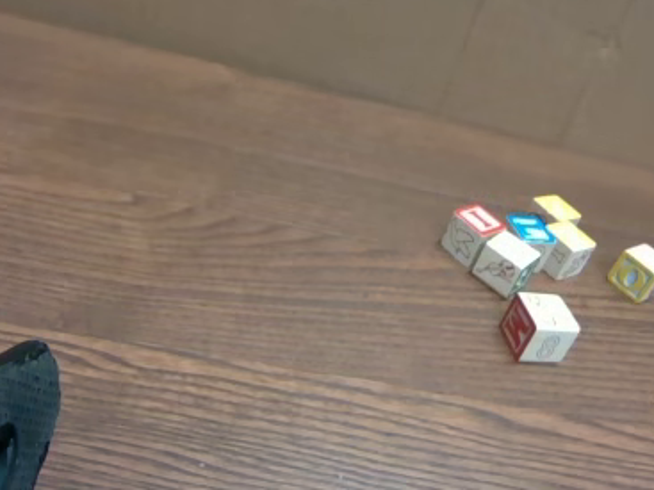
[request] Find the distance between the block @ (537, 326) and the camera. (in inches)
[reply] Somewhere near 13.2 in.
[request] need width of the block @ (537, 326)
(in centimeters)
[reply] Roughly 4.5 cm.
